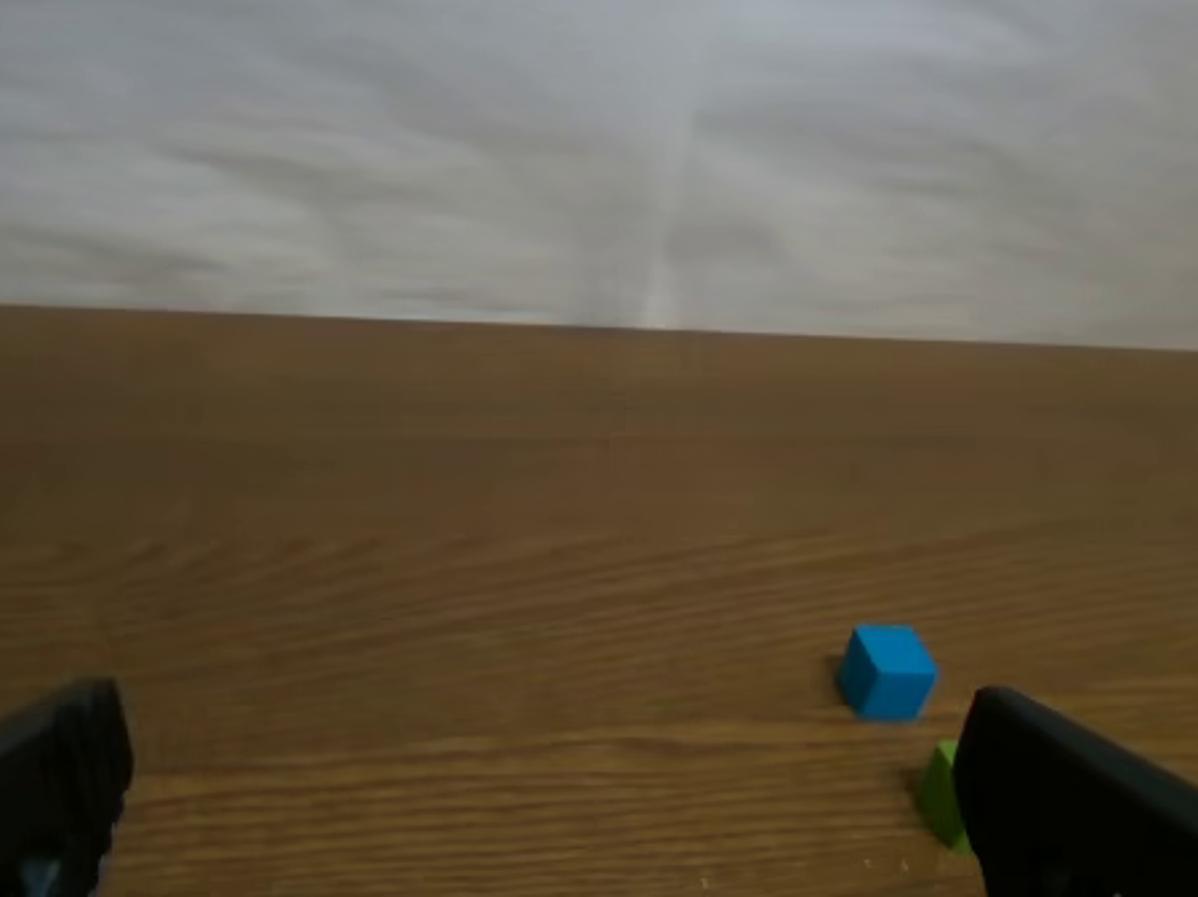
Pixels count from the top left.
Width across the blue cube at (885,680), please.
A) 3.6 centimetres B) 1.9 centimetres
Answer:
A) 3.6 centimetres
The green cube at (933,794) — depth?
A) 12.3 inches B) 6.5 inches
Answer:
A) 12.3 inches
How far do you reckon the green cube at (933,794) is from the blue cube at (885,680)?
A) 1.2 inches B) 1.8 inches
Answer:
B) 1.8 inches
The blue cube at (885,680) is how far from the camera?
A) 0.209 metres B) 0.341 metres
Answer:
B) 0.341 metres
